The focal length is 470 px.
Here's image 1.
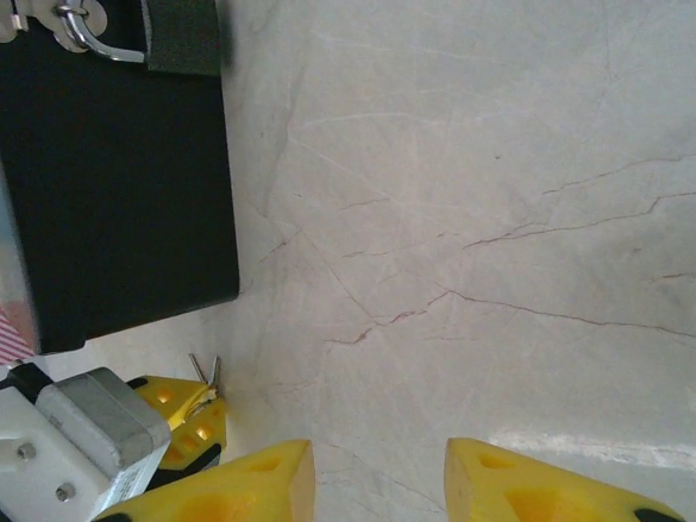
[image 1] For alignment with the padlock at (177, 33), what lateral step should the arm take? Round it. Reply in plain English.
My estimate is 3 in left.

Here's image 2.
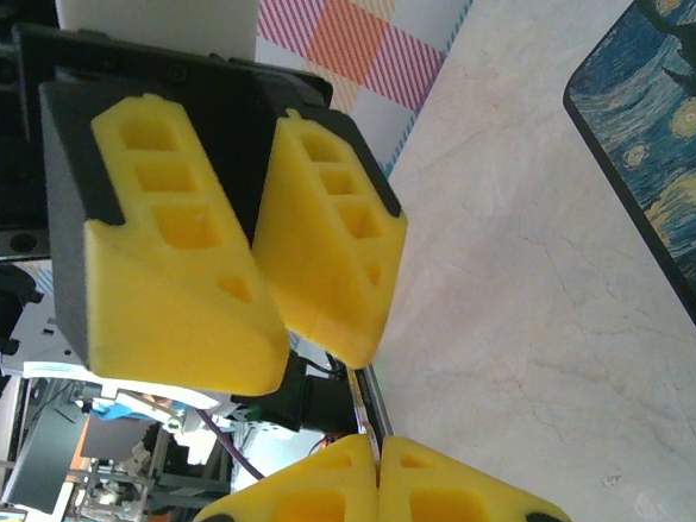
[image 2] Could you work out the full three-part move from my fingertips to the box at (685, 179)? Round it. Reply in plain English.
4 in right, 1 in up and 4 in forward to reach the box at (685, 179).

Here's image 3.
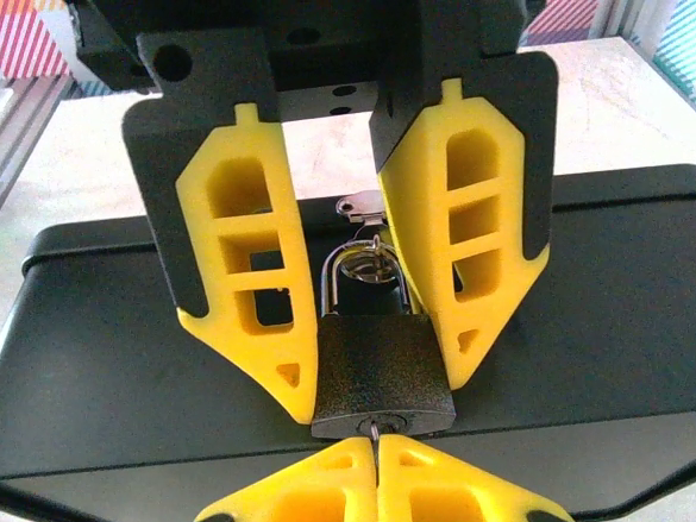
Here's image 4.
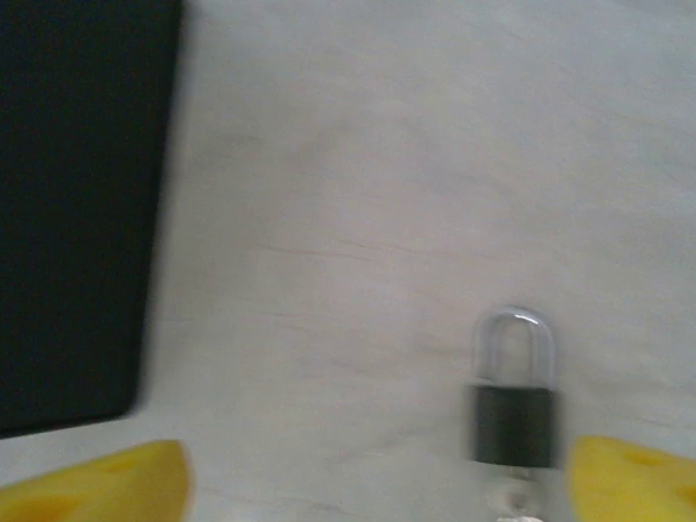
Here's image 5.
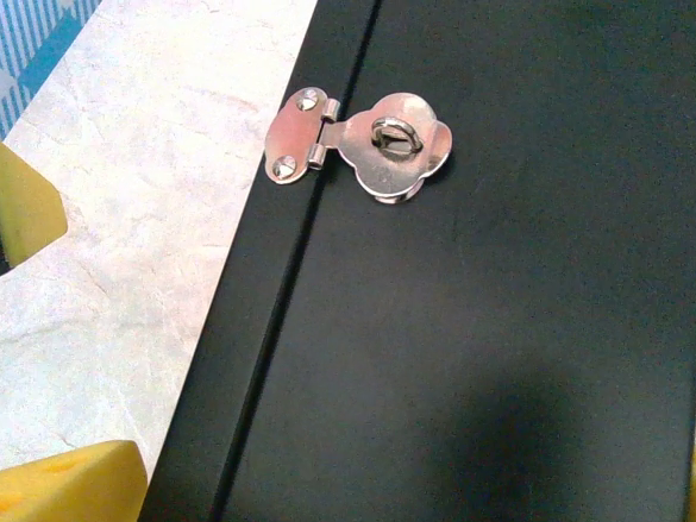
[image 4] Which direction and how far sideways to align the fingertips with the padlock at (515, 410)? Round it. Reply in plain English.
It's 2 in right.

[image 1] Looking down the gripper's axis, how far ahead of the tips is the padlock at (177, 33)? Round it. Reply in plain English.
The padlock at (177, 33): 5 in.

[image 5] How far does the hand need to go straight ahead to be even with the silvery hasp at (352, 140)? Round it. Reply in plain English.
1 in ahead.

